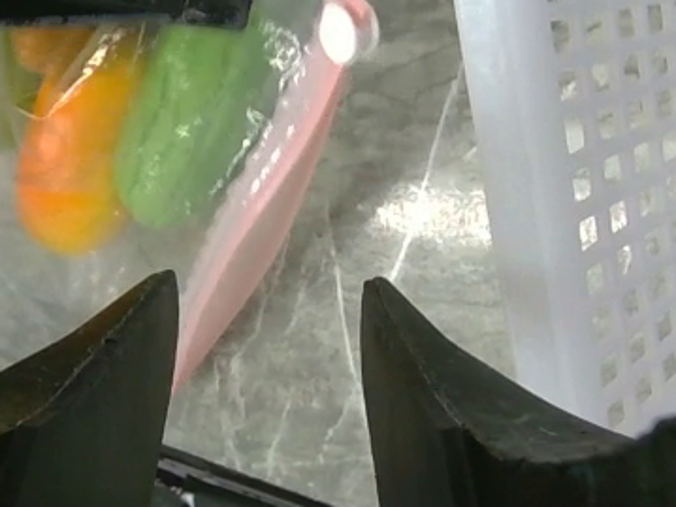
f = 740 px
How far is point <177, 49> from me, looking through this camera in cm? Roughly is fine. The depth is 26 cm.
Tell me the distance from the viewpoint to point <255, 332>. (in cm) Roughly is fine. I'd say 35 cm.
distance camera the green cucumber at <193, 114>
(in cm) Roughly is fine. Maybe 26 cm.
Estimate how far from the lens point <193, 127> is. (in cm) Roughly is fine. I'd estimate 27 cm.
